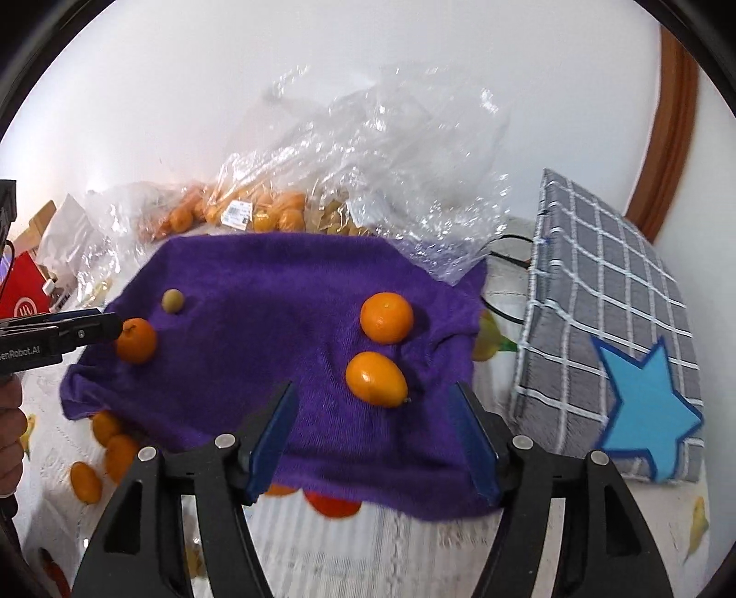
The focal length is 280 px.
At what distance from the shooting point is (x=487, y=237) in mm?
213

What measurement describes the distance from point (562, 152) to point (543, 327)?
0.313 meters

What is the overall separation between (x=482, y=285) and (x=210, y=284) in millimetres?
279

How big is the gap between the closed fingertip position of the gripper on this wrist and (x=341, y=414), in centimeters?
5.9

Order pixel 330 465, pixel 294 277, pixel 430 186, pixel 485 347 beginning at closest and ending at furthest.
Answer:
pixel 330 465
pixel 485 347
pixel 430 186
pixel 294 277

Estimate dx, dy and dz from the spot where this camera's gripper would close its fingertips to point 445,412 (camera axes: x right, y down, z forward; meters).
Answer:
(0.042, 0.023, 0.028)

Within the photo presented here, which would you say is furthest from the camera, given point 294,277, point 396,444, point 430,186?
point 294,277

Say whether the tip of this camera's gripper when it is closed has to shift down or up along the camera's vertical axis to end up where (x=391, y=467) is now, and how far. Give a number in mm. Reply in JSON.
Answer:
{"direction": "down", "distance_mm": 53}

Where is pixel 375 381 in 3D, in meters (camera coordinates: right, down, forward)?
(0.001, 0.041, 0.166)

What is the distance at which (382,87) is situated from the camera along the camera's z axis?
281 mm

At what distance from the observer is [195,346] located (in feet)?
0.685

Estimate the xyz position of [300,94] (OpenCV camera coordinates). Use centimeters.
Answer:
(-10.1, -29.9, 29.4)

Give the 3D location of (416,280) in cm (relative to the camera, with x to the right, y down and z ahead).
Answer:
(3.7, -2.8, 24.3)

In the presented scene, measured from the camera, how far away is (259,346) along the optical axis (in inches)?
8.35

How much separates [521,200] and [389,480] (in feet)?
1.398

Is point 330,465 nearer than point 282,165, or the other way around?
point 330,465

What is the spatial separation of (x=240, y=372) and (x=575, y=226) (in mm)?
349

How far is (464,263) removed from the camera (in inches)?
8.30

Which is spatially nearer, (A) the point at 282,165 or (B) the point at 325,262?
(B) the point at 325,262

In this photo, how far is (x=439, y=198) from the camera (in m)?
0.239

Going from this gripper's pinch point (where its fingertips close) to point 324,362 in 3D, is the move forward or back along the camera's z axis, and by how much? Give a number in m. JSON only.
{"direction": "forward", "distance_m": 0.073}

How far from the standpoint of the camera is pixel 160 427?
0.127 metres

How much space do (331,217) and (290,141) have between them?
0.142m

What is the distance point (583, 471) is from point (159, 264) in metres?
0.387

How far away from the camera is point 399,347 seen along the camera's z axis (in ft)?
0.686

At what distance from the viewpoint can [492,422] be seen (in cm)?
8.2

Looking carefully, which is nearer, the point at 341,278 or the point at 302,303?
the point at 302,303
